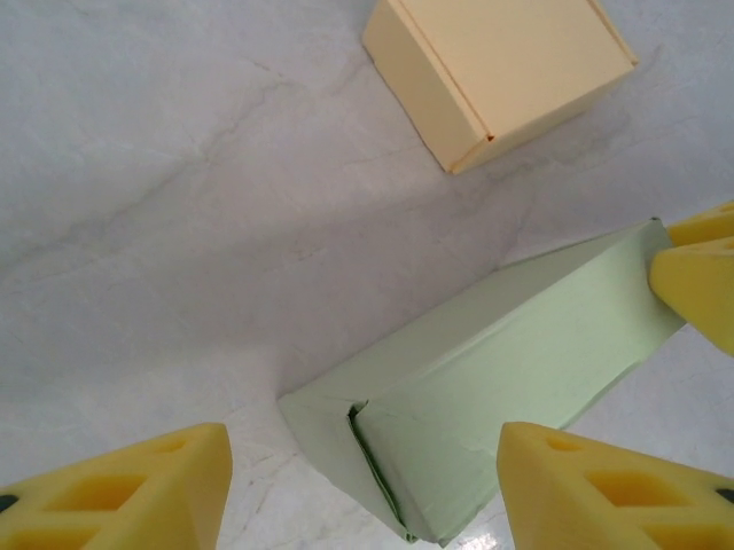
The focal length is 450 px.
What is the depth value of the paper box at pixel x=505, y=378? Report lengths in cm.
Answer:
Around 13.5 cm.
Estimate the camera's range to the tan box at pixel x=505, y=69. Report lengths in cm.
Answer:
Around 25.6 cm.
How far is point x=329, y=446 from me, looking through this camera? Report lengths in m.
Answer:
Around 0.156 m.
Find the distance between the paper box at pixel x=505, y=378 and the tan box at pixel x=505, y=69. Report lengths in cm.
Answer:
Around 19.7 cm.
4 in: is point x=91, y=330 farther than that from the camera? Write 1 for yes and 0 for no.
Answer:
1
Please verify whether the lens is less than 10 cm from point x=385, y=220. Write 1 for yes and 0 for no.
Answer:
0
